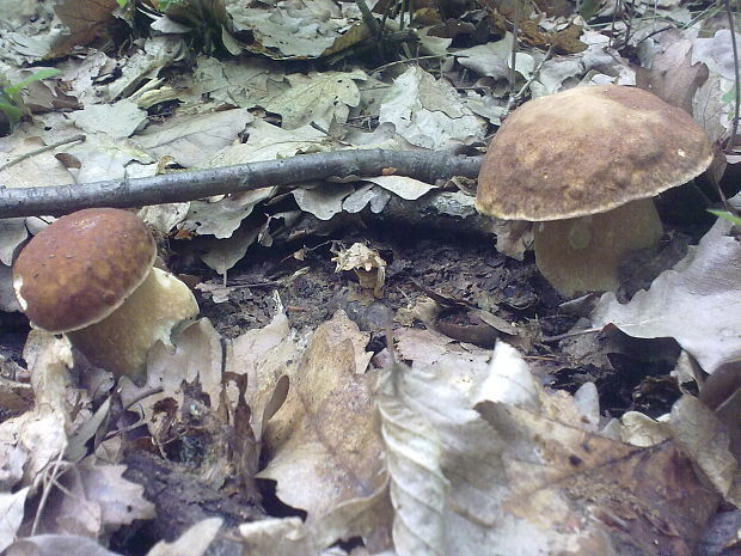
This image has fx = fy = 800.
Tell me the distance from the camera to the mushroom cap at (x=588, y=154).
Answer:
329 mm
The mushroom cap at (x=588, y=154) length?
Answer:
96 mm
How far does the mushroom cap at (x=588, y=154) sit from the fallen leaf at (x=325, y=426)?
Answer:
153 mm
